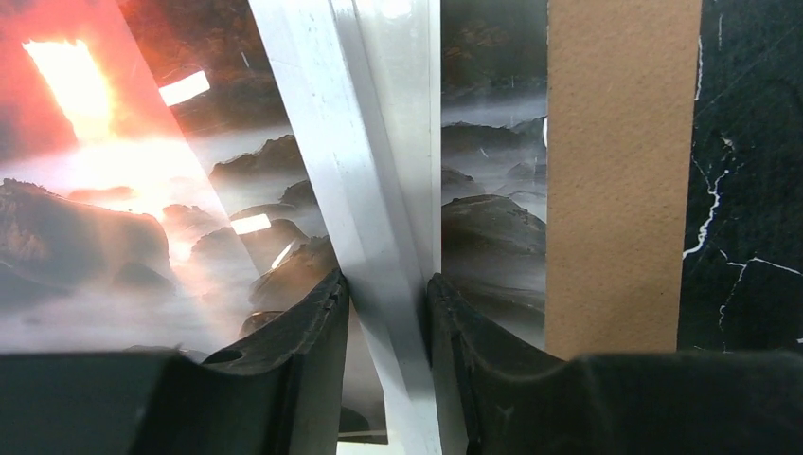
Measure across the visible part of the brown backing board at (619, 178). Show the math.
Real size: about 4.2 cm
Edge pixels: (548, 178), (687, 179)
Size in pixels = sqrt((687 - 548)^2 + (179 - 178)^2) = 139 px
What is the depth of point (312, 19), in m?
0.106
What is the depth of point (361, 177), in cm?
12.0
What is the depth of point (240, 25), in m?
0.119
